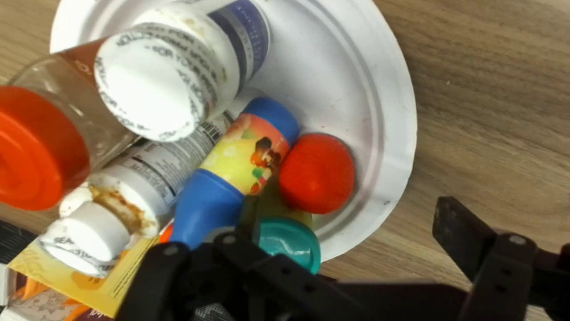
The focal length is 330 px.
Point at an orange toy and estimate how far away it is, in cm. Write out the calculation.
Position in the image: (316, 174)
Endpoints: (314, 214), (319, 133)
Apparent size = sqrt((319 - 314)**2 + (214 - 133)**2) = 81 px
Actual size ~ 4.5 cm
Depth = focal length * actual size / apparent size = 330 * 4.5 / 81 = 18.3 cm
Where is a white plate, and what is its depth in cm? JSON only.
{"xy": [396, 116], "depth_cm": 16.2}
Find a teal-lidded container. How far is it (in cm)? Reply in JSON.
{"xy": [290, 242], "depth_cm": 17.3}
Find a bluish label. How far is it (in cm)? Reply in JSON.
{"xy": [249, 35], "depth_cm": 14.2}
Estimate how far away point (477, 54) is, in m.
0.160
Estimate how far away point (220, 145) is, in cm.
16.3
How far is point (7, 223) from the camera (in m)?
0.321
